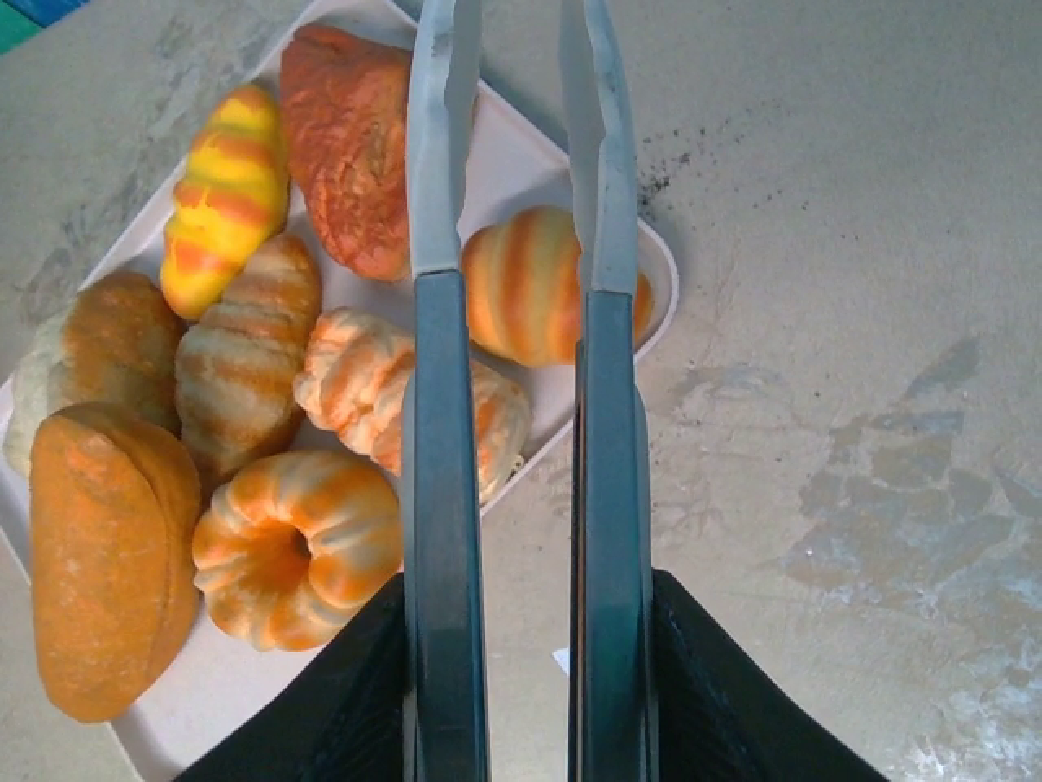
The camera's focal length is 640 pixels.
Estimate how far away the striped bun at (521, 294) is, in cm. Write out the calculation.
Physical span ≈ 6.3 cm
Opposite edges: (521, 212), (521, 364)
Span in the image = 364 - 212 = 152 px
Distance from the camera = focal length × physical span / span in the image = 640 × 6.3 / 152 = 26.5 cm
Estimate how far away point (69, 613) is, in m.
0.278
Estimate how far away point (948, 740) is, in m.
0.238
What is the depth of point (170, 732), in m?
0.341
